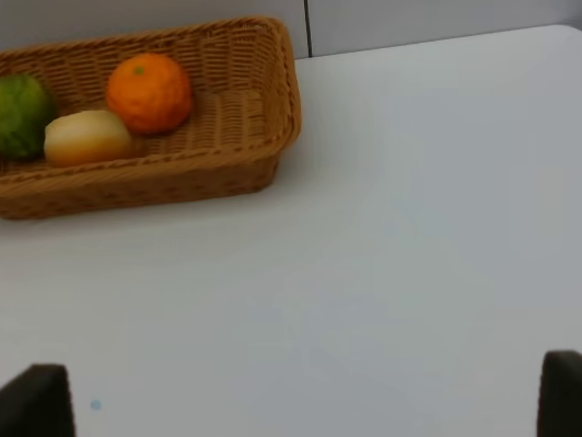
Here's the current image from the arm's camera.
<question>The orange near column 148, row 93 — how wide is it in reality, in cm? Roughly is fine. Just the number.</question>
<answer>7</answer>
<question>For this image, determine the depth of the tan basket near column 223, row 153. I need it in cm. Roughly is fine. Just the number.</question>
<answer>49</answer>
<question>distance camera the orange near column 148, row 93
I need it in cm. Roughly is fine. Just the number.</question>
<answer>56</answer>
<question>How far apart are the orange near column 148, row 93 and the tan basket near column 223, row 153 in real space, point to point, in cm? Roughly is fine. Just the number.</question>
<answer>12</answer>
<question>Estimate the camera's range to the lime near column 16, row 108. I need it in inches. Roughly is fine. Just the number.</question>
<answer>22</answer>
